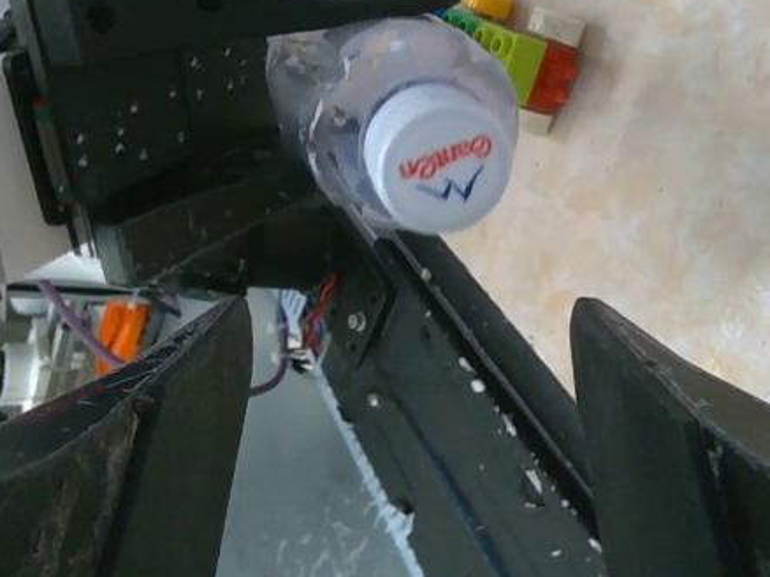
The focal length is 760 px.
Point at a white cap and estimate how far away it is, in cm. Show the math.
Pixel: (440, 146)
Edges: (382, 104), (488, 210)
Span in pixels = √((488 − 382)² + (210 − 104)²) = 150 px
Physical span ≈ 3.3 cm
Depth = focal length × physical span ÷ span in pixels = 760 × 3.3 ÷ 150 = 16.7 cm
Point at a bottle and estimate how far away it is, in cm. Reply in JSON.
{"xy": [392, 95], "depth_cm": 17.1}
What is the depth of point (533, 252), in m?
0.398
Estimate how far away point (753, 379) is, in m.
0.289
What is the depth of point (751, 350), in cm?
29.1
